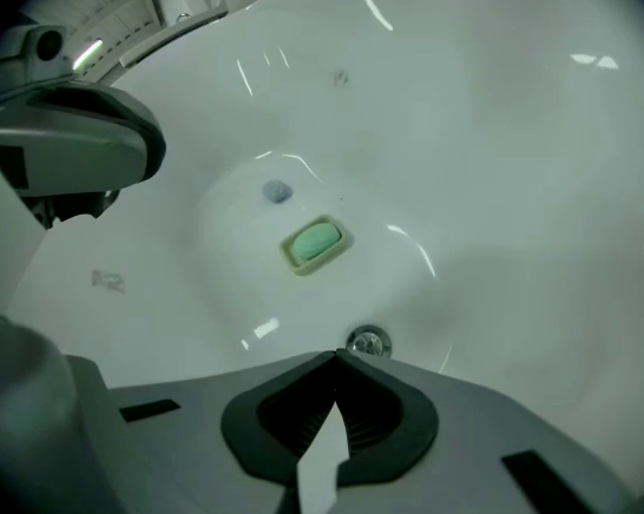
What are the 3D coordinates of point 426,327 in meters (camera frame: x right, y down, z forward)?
(0.153, 0.104, 0.227)

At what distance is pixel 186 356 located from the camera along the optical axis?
0.304m

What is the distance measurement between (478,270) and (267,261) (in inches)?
13.88

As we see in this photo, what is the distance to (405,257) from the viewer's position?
27.7 centimetres

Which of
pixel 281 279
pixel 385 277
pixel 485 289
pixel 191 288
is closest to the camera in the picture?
pixel 485 289

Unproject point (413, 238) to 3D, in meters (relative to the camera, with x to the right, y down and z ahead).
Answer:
(0.154, -0.032, 0.278)

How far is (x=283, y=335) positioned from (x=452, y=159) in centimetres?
35.1

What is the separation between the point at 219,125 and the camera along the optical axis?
46.2 centimetres

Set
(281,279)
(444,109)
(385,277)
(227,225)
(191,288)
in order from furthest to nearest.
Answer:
(227,225), (191,288), (281,279), (385,277), (444,109)

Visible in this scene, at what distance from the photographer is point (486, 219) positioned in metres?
0.157

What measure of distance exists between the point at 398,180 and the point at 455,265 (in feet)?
0.521

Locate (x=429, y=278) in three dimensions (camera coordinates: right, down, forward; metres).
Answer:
(0.168, 0.034, 0.249)

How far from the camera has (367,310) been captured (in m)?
0.264

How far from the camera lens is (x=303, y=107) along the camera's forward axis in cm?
34.3

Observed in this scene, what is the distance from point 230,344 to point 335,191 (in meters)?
0.374

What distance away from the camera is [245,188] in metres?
0.477

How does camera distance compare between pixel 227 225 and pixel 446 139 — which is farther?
pixel 227 225

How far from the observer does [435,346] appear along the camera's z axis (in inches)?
8.33

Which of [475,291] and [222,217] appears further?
[222,217]

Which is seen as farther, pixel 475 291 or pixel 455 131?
pixel 475 291

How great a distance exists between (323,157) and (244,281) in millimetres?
325

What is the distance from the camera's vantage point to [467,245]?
18.9 centimetres

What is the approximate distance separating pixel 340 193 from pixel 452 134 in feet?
0.811
